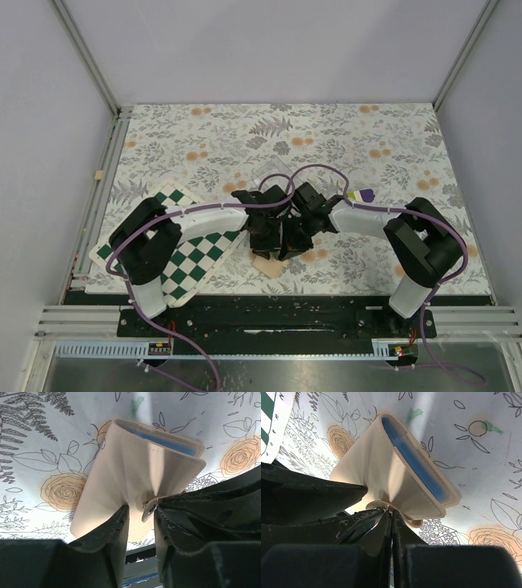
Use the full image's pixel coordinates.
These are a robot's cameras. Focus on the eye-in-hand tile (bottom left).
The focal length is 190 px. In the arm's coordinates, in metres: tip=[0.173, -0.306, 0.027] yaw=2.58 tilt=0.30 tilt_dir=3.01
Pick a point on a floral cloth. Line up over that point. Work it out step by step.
Floral cloth: pixel (23, 466)
Spot straight below the gripper: (139, 507)
Gap right in the image ≈ -0.072 m
Gap up in the image ≈ 0.045 m
Image right, in the arm's axes = (cos(yaw), sin(yaw)) = (cos(2.58), sin(2.58)) = (-0.846, 0.533)
Image up, in the arm's axes = (-sin(yaw), cos(yaw)) = (-0.533, -0.846)
Move = gap right × image right + gap up × image up = -0.072 × (-0.846, 0.533) + 0.045 × (-0.533, -0.846) = (0.037, -0.076) m
New position = tip + move = (0.173, -0.306) + (0.037, -0.076) = (0.210, -0.382) m
Length of the move = √(0.037² + (-0.076)²) = 0.085 m
Lined up before moving (within 0.02 m)? 0.085 ≥ 0.02, so no
